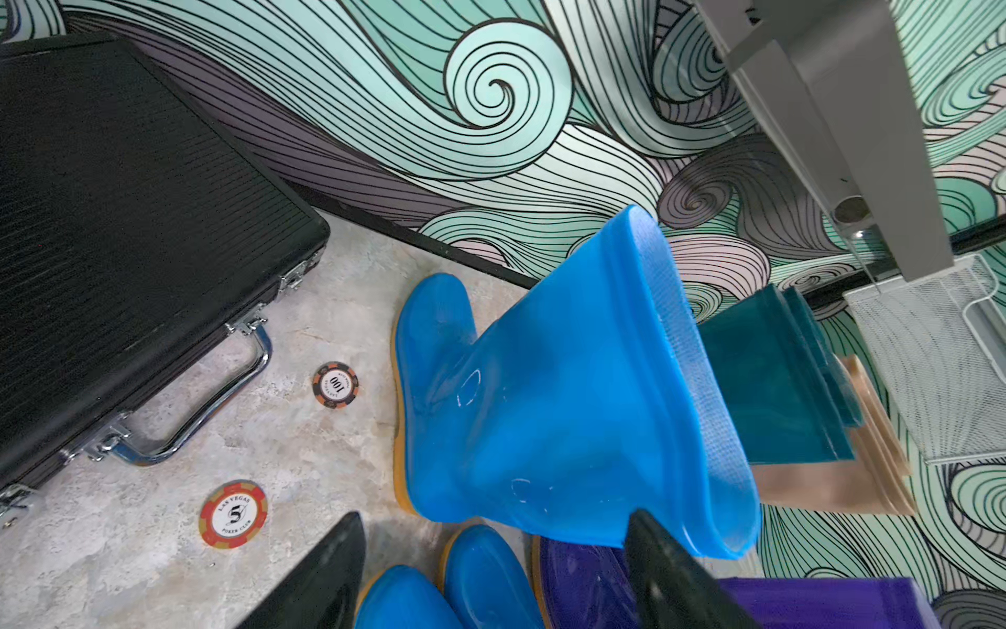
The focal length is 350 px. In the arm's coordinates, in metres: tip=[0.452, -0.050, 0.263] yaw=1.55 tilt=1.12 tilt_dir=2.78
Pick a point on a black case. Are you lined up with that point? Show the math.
Black case: pixel (155, 234)
Where the gripper would land if lowered vertically: (309, 541)
Gap right in the image ≈ -0.149 m
Gap up in the image ≈ 0.166 m
Image right, in the arm's axes = (cos(yaw), sin(yaw)) = (cos(1.55), sin(1.55)) = (0.021, 1.000)
Image up, in the arm's axes = (-sin(yaw), cos(yaw)) = (-1.000, 0.021)
Move = gap right × image right + gap up × image up = -0.149 × (0.021, 1.000) + 0.166 × (-1.000, 0.021) = (-0.169, -0.146) m
New position = tip + move = (0.452, -0.050) + (-0.169, -0.146) = (0.283, -0.196) m
Distance to move = √((-0.169)² + (-0.146)²) = 0.223 m
Lined up (within 0.02 m)? 0.223 ≥ 0.02, so no
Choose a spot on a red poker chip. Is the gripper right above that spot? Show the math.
Red poker chip: pixel (236, 509)
Where the gripper would land if lowered vertically: (309, 541)
Gap right in the image ≈ -0.054 m
Gap up in the image ≈ 0.018 m
Image right, in the arm's axes = (cos(yaw), sin(yaw)) = (cos(1.55), sin(1.55)) = (0.021, 1.000)
Image up, in the arm's axes = (-sin(yaw), cos(yaw)) = (-1.000, 0.021)
Move = gap right × image right + gap up × image up = -0.054 × (0.021, 1.000) + 0.018 × (-1.000, 0.021) = (-0.019, -0.054) m
New position = tip + move = (0.452, -0.050) + (-0.019, -0.054) = (0.433, -0.104) m
Distance to move = √((-0.019)² + (-0.054)²) = 0.057 m
Lined up (within 0.02 m)? 0.057 ≥ 0.02, so no
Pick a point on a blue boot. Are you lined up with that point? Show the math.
Blue boot: pixel (564, 422)
Where the gripper would land if lowered vertically: (309, 541)
Gap right in the image ≈ 0.073 m
Gap up in the image ≈ 0.047 m
Image right, in the arm's axes = (cos(yaw), sin(yaw)) = (cos(1.55), sin(1.55)) = (0.021, 1.000)
Image up, in the arm's axes = (-sin(yaw), cos(yaw)) = (-1.000, 0.021)
Move = gap right × image right + gap up × image up = 0.073 × (0.021, 1.000) + 0.047 × (-1.000, 0.021) = (-0.045, 0.074) m
New position = tip + move = (0.452, -0.050) + (-0.045, 0.074) = (0.407, 0.024) m
Distance to move = √((-0.045)² + 0.074²) = 0.087 m
Lined up (within 0.02 m)? 0.087 ≥ 0.02, so no
